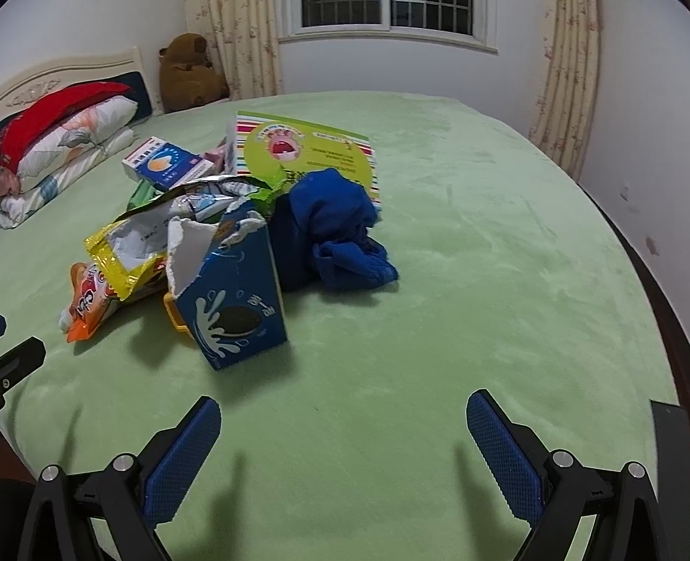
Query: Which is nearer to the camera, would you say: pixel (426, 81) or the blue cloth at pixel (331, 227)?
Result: blue cloth at pixel (331, 227)
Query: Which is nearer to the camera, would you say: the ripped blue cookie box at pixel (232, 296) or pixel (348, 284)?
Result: ripped blue cookie box at pixel (232, 296)
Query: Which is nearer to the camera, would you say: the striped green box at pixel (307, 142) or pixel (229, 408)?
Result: pixel (229, 408)
